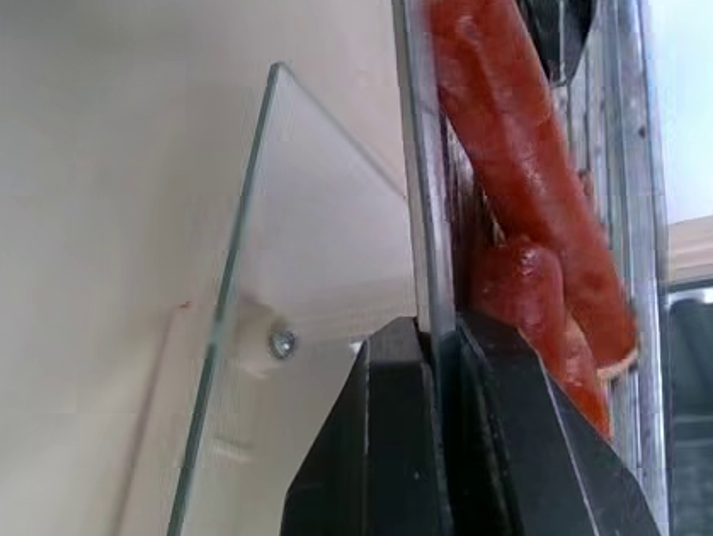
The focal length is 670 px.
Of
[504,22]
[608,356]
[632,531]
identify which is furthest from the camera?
[608,356]

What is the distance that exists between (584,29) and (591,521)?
115mm

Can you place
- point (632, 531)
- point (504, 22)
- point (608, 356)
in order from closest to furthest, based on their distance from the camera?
point (632, 531), point (504, 22), point (608, 356)

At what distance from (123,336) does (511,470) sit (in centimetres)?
16.0

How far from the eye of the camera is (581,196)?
11.7 centimetres

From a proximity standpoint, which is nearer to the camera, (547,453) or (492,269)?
(547,453)

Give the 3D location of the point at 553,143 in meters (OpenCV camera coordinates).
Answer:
(0.032, -0.020, 0.108)

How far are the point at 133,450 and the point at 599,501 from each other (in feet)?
0.524

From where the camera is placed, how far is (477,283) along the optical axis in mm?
109

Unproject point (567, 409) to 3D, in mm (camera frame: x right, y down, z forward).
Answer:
(22, 15, 68)

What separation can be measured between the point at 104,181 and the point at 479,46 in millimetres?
150

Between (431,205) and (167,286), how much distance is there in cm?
14.6

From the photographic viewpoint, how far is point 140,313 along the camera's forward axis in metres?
0.207

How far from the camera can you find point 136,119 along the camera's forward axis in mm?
227

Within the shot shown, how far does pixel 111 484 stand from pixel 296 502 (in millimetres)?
140

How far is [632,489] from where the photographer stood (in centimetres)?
6.2

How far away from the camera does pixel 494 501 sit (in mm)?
63

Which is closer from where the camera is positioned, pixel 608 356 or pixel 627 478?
pixel 627 478

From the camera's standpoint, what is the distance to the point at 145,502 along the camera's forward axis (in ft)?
0.624

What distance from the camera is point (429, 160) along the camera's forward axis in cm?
9.2

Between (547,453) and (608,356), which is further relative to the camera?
(608,356)

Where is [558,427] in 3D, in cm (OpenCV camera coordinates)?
(2.0, 1.6, 6.6)

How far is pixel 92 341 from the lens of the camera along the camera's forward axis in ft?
0.630
